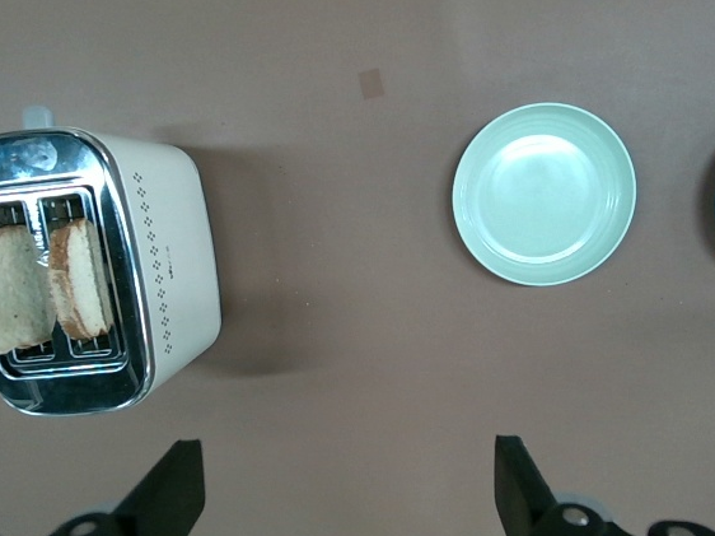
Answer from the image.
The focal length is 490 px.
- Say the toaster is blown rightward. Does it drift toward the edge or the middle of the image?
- the middle
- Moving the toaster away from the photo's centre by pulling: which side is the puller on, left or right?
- left
